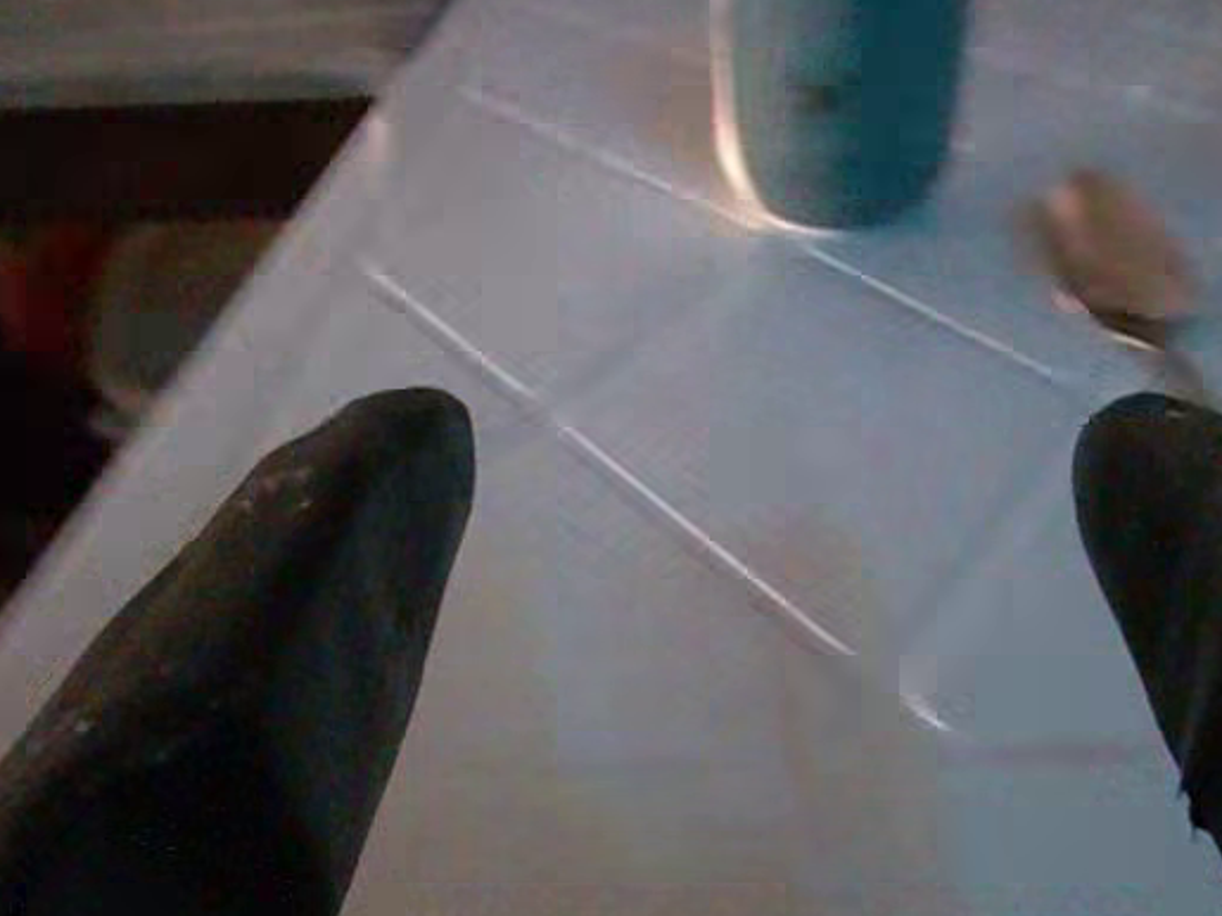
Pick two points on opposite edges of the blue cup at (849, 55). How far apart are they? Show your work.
Real size ≈ 6.9 cm
Opposite edges: (728, 50), (960, 61)
Size in the image = √((960 − 728)² + (61 − 50)²) = 232 px
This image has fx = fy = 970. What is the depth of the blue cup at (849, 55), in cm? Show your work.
Distance = focal length × real size / size in the image = 970 × 6.9 / 232 = 28.8 cm
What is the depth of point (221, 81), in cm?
50.7
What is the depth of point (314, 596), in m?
0.066
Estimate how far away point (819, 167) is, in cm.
29.0
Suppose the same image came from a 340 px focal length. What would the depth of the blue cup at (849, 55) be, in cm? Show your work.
Distance = focal length × real size / size in the image = 340 × 6.9 / 232 = 10.1 cm
